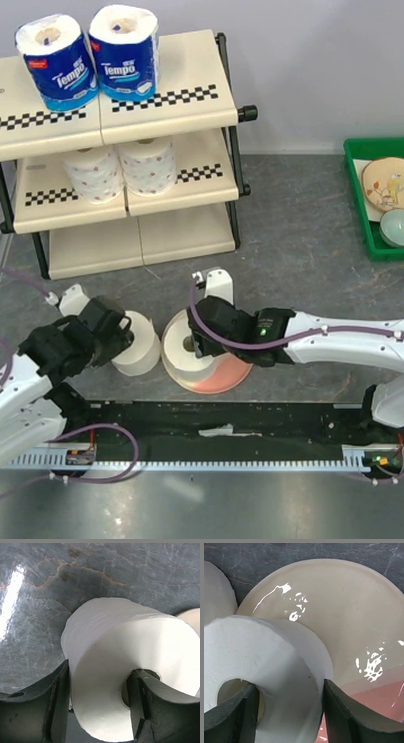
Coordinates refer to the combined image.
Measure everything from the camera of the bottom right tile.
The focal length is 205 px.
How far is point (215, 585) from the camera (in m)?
0.206
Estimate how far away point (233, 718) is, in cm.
8.2
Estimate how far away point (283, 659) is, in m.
0.121
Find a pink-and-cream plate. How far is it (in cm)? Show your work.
Pixel: (363, 623)
Edge pixels: (329, 652), (384, 577)
Size in pixels = √((384 - 329)² + (652 - 577)²) = 93 px
True size ≈ 9.0 cm
Distance = focal length × true size / size in pixels = 205 × 9.0 / 93 = 19.8 cm
